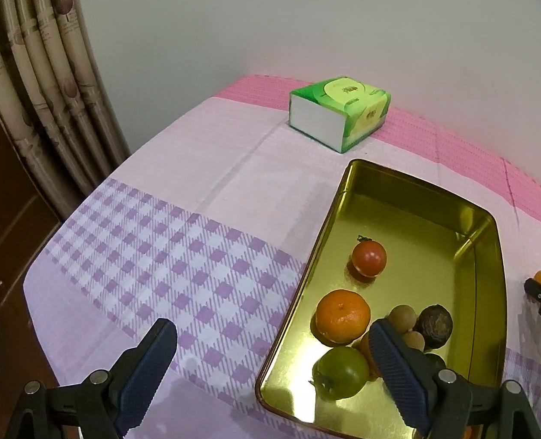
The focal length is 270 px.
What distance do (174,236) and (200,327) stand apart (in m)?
0.10

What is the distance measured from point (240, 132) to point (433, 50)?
1.200ft

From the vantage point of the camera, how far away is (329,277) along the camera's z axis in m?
0.22

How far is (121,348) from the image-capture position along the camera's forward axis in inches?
7.01

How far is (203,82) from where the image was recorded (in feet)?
2.02

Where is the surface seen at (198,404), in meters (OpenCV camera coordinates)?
(-0.054, 0.134, 0.154)

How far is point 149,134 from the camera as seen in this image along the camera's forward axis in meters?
0.89

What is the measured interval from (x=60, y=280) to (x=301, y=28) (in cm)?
55.7

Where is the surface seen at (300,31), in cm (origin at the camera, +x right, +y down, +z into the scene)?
(5.6, -37.1, 42.1)

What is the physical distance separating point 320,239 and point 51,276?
293mm

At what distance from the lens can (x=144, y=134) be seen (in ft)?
2.94

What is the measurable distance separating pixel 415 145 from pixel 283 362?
14.40 inches

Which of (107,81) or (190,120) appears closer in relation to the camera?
(190,120)

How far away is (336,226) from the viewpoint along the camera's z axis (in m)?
0.26

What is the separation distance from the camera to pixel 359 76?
1.438 ft

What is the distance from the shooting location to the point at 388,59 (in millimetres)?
384

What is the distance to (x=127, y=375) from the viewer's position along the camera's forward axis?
64 millimetres

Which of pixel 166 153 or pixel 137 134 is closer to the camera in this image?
pixel 166 153

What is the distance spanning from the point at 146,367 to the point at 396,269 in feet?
0.72

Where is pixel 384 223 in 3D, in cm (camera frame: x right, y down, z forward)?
(11.8, 0.2, 25.8)

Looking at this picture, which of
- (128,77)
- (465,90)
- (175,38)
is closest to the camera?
(465,90)

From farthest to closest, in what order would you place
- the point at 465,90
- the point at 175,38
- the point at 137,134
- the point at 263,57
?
the point at 137,134, the point at 175,38, the point at 263,57, the point at 465,90
